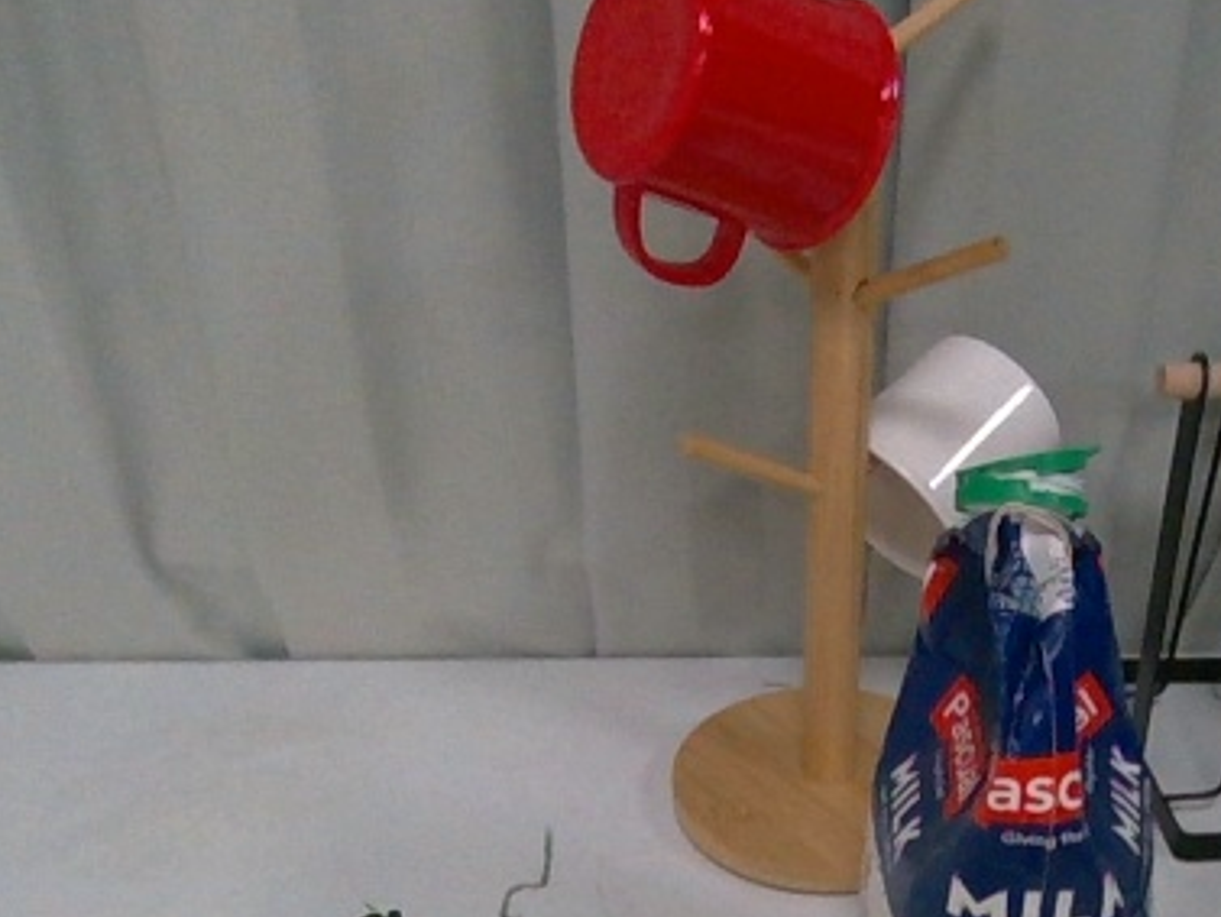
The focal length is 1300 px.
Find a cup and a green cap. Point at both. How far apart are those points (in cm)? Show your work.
Cup: at (733, 92), depth ≈ 34.0 cm
Green cap: at (1044, 481), depth ≈ 29.2 cm
Offset across the image ≈ 13.1 cm
Depth offset = 34.0 - 29.2 = 4.8 cm
Distance = √(offset across the image² + depth offset²) = √(13.1² + 4.8²) = 14.0 cm
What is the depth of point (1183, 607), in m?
0.569
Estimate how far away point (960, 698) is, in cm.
30.0
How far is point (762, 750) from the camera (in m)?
0.539
